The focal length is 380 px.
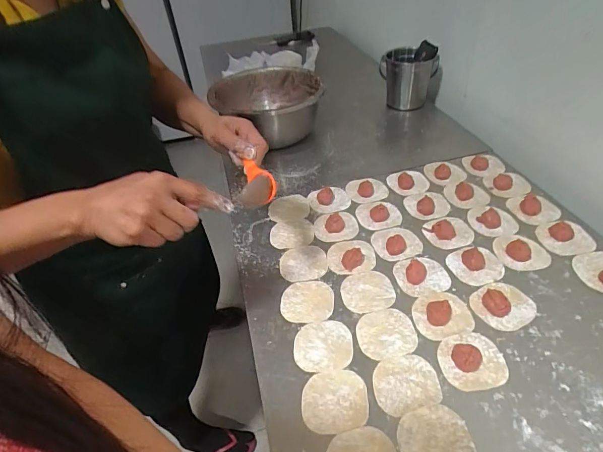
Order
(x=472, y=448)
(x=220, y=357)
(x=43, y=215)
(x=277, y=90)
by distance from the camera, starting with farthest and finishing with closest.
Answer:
(x=220, y=357)
(x=277, y=90)
(x=472, y=448)
(x=43, y=215)

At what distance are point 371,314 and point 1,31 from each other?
56.8 centimetres

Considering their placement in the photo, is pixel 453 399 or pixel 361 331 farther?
pixel 361 331

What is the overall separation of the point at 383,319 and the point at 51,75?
1.745 feet

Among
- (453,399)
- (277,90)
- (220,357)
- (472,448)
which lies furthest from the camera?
(220,357)

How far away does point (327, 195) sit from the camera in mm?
787

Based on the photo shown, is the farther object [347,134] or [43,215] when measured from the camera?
[347,134]

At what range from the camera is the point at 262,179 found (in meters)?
0.49

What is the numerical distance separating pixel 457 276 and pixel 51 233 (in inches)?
21.76

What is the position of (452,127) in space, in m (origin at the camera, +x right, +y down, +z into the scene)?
(0.345, -0.224, 0.868)

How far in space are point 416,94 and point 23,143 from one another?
2.868ft

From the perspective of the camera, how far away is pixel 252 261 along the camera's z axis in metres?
0.67

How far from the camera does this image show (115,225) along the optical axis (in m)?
0.38

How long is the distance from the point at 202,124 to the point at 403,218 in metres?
0.39

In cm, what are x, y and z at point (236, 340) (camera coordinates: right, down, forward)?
(-25.3, 44.3, 147.6)

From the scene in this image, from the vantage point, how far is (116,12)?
551 mm

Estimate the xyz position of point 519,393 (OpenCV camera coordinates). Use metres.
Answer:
(0.266, 0.204, 0.464)

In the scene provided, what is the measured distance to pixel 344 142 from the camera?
3.232 ft

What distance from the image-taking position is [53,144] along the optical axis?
0.45m

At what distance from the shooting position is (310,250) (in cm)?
68.1

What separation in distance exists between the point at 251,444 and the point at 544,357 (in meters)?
0.98

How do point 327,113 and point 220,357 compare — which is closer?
point 327,113

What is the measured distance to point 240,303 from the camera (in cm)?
160.0
